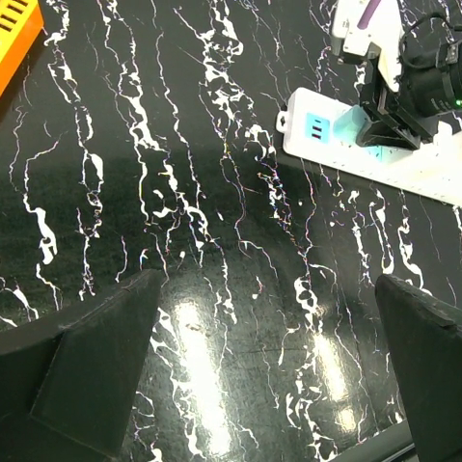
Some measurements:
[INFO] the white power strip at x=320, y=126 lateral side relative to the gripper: right
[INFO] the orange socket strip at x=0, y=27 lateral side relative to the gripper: left
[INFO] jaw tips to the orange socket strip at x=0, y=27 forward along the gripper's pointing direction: 27.2 cm
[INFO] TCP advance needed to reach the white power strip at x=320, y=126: 31.1 cm
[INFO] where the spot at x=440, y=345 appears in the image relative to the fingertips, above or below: below
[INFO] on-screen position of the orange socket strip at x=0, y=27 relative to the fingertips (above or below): above
